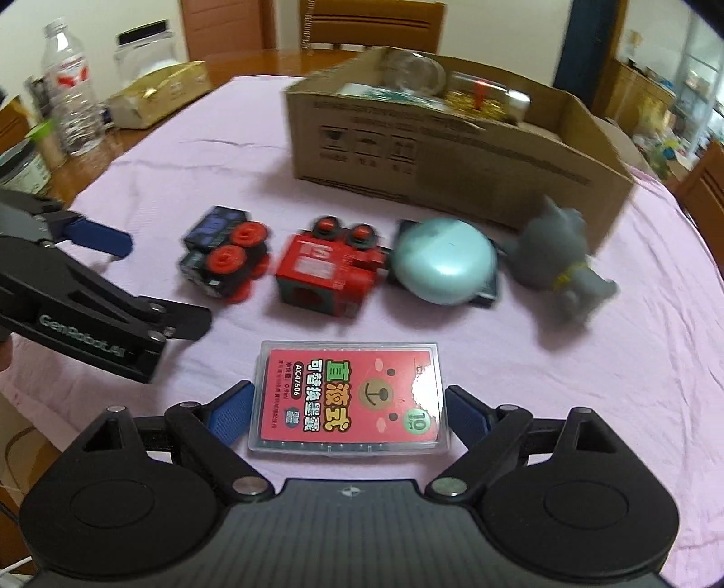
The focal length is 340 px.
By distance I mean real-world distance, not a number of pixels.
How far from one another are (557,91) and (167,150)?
1.520ft

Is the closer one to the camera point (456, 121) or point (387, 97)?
point (456, 121)

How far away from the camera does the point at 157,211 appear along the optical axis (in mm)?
235

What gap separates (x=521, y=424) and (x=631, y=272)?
0.784ft

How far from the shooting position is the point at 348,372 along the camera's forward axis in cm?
13.6

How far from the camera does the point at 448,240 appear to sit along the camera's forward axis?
6.82 inches

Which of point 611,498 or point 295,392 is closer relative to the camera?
point 611,498

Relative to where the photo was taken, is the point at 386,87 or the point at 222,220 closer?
the point at 222,220

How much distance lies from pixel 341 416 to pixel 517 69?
7.315 ft

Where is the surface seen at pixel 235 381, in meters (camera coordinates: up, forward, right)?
(-0.036, 0.159, -0.058)

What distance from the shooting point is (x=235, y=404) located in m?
0.12

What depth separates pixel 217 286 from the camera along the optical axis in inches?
6.68

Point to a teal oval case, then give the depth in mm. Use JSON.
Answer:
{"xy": [444, 260], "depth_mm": 166}

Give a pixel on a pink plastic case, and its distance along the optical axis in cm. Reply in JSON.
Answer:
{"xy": [351, 397], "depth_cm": 13.1}

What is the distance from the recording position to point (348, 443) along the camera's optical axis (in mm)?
123

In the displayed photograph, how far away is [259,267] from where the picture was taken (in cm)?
19.1

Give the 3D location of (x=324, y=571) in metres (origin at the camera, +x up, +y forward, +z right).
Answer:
(-0.037, 0.037, -0.004)

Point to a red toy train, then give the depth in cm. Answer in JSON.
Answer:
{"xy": [333, 267], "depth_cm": 16.7}

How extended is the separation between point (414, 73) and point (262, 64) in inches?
13.89

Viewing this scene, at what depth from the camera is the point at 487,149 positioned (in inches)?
7.14

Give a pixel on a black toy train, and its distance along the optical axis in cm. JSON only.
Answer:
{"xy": [224, 258], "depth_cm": 17.0}

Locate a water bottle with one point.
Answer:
(70, 91)
